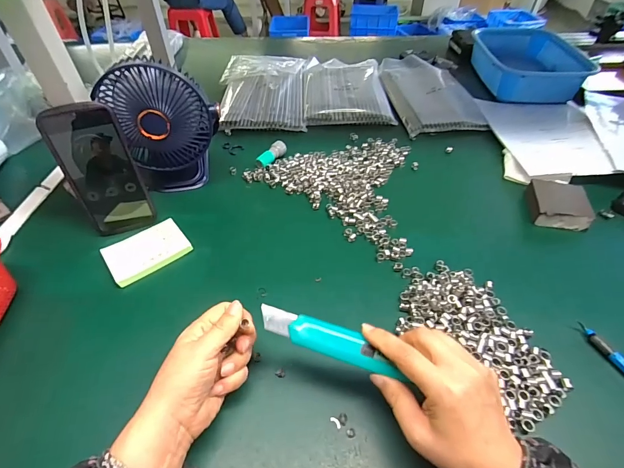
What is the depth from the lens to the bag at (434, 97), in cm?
75.8
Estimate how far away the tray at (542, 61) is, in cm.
81.6
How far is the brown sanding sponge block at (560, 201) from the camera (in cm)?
48.3
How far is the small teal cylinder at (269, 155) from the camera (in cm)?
57.9
